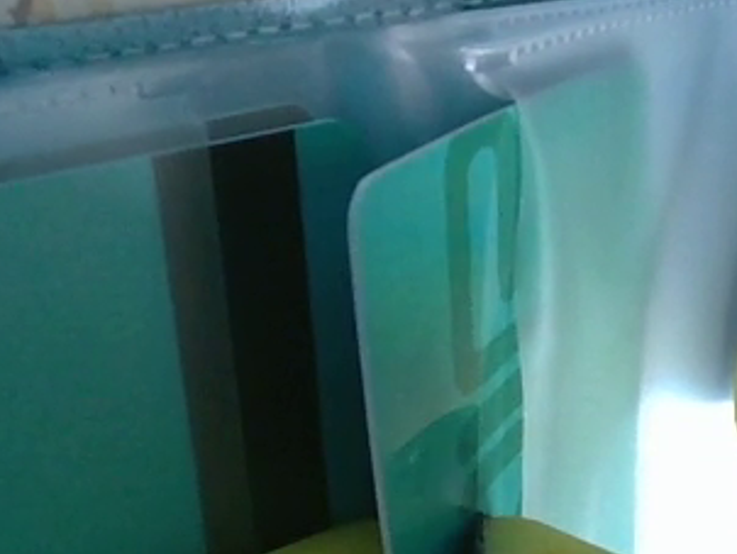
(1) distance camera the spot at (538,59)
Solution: 0.094 meters.
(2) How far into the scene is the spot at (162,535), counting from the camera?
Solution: 0.081 meters.
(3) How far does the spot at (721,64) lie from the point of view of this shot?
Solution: 0.112 meters.
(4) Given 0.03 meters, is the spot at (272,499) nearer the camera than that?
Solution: No.
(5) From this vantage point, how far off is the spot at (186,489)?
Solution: 0.081 meters.
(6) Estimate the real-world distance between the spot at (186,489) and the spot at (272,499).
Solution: 0.008 meters.
